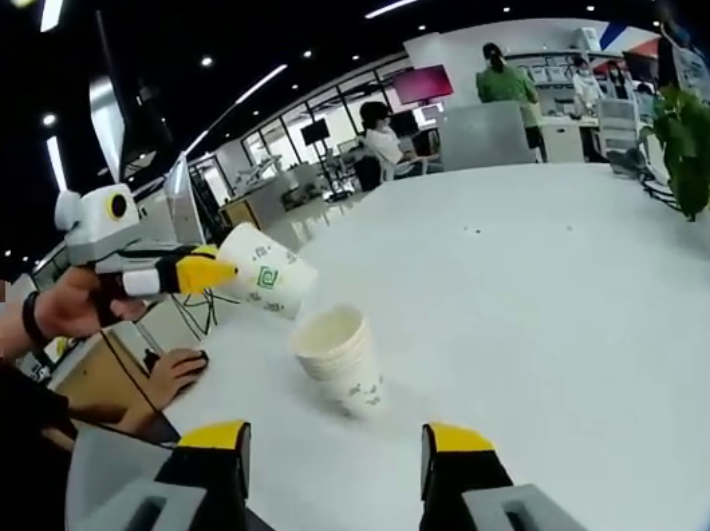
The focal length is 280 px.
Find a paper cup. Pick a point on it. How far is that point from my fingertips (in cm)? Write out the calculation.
Where the fingertips would meet: at (357, 404), depth ≈ 12.8 cm
Paper cup: at (273, 281), depth ≈ 22.9 cm
Ahead = object depth - fingertip depth = 22.9 - 12.8 = 10.1 cm
Right of the fingertips ≈ -6.1 cm
Down from the fingertips ≈ -6.2 cm
Straight-line distance = √(ahead² + right² + down²) = √(10.1² + (-6.1)² + (-6.2)²) = 13.3 cm
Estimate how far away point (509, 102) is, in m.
0.862
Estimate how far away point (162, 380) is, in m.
0.440
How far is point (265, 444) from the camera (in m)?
0.294
